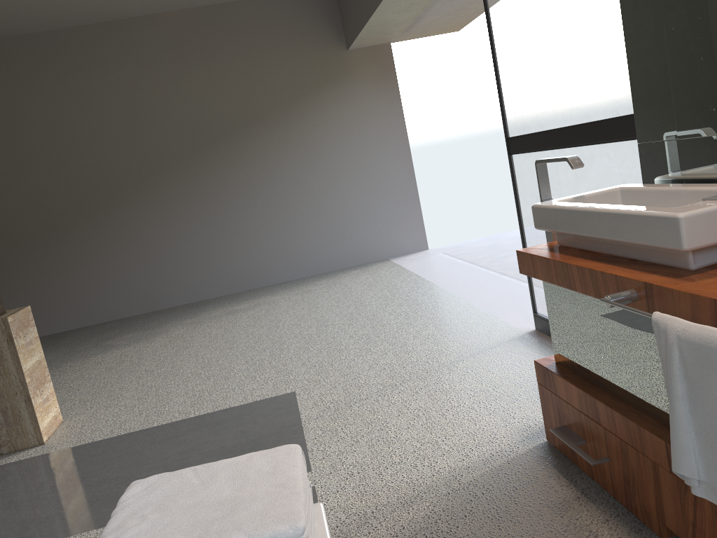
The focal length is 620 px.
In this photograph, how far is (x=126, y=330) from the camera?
594 centimetres

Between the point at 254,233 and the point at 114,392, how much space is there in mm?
3084

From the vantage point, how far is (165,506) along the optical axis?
39.0 inches

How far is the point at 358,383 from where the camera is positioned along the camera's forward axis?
3.22 meters

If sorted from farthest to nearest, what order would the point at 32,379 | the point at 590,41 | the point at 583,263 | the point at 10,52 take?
the point at 10,52
the point at 590,41
the point at 32,379
the point at 583,263

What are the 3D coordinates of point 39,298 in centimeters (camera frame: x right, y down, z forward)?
(-333, 37, 649)

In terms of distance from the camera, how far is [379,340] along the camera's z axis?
12.8 feet

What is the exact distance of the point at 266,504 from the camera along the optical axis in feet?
3.07

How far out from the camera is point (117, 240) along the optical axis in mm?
6546

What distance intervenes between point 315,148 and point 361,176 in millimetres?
594

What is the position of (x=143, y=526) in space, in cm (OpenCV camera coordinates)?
(-33, 40, 94)

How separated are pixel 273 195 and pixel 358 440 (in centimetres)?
455

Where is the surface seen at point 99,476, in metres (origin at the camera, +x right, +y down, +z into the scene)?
(-1.13, 0.93, 2.71)

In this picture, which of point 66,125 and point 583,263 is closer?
point 583,263

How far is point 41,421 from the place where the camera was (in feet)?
10.8

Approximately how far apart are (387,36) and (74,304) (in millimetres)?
4296

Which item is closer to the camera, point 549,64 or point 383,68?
point 549,64

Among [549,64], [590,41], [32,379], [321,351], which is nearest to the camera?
[32,379]

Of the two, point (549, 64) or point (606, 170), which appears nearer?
point (606, 170)

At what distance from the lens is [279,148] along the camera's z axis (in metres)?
6.71

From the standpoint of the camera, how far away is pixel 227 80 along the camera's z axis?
654 centimetres

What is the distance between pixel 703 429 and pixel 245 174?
5942 millimetres

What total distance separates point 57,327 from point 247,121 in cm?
296
